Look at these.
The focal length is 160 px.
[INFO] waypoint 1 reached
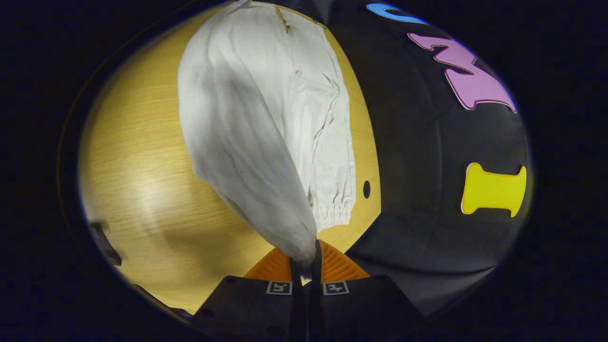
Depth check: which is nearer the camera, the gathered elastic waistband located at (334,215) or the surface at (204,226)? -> surface at (204,226)
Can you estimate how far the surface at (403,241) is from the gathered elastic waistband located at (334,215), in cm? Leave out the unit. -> 42.8
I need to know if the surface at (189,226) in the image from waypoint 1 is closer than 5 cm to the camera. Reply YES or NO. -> NO.
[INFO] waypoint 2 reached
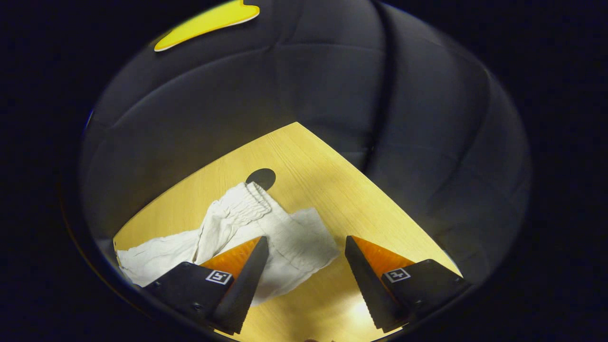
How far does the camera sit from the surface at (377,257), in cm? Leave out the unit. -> 8.9
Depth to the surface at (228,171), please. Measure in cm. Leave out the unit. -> 30.0
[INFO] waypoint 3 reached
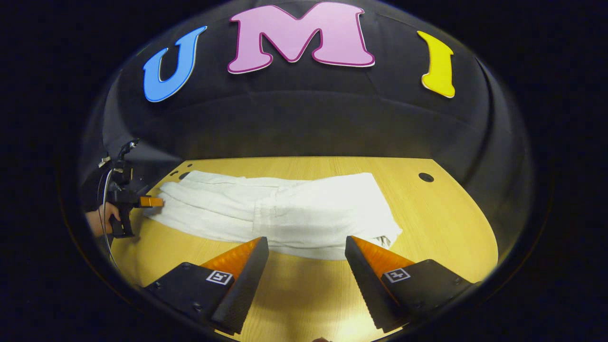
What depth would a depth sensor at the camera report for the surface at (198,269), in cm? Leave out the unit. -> 6.3
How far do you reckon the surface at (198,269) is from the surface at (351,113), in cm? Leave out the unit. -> 45.4
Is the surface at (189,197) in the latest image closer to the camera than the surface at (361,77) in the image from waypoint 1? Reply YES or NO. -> YES.
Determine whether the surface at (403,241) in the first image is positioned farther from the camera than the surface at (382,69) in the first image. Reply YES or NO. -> YES.
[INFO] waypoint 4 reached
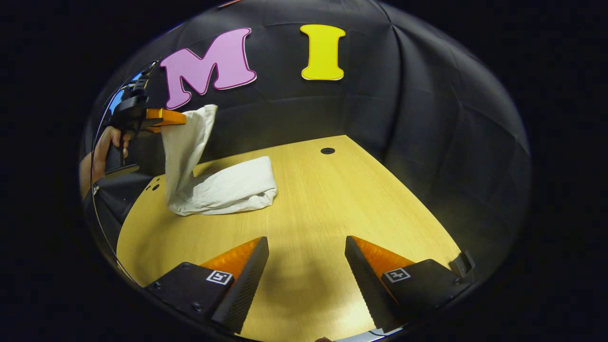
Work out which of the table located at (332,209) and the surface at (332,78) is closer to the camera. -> table located at (332,209)
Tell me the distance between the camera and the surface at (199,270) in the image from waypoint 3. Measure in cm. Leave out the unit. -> 6.2
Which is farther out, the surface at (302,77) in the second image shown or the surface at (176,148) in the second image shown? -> surface at (302,77) in the second image shown
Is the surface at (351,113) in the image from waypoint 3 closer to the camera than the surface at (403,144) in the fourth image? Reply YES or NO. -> YES.
